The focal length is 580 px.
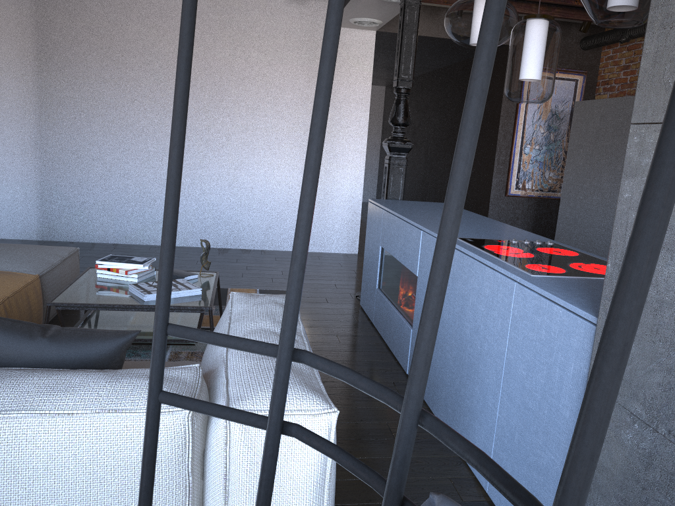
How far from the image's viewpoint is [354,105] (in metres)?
6.32

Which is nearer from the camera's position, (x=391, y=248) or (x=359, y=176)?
(x=391, y=248)

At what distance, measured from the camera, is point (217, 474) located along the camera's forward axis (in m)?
1.34

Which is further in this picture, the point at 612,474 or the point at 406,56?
the point at 406,56

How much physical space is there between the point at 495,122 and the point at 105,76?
425 centimetres

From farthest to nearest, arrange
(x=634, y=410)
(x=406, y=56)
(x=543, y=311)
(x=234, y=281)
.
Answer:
(x=234, y=281)
(x=406, y=56)
(x=543, y=311)
(x=634, y=410)

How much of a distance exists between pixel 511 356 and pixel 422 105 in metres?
8.04

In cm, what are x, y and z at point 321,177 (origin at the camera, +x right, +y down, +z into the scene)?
(-18, -87, 642)

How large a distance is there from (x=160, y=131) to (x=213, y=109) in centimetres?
60

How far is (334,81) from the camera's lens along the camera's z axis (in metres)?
6.24

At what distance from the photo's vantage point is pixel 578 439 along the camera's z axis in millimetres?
239

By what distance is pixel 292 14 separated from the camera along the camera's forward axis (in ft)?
19.8

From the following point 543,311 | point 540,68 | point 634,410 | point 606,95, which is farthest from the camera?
point 606,95

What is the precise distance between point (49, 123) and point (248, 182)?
2.06 metres

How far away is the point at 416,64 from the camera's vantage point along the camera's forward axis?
27.9ft

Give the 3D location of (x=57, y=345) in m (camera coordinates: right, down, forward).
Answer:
(-0.73, 0.23, 1.52)

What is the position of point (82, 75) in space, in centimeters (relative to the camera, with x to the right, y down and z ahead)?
(-256, -182, 585)

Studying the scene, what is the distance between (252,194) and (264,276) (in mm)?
1397

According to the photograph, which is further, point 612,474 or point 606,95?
point 606,95

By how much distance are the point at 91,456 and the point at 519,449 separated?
4.36 ft

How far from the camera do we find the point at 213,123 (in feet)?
20.1

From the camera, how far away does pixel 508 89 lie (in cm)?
238

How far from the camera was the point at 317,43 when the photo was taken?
613 centimetres
